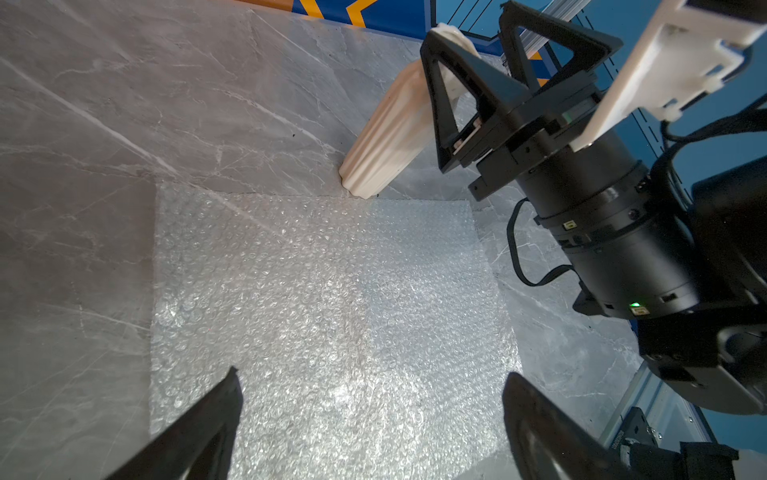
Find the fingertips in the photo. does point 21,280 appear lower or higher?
higher
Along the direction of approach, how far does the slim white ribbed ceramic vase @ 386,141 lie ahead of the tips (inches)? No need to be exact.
about 8 in
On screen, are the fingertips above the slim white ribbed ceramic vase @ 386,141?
no
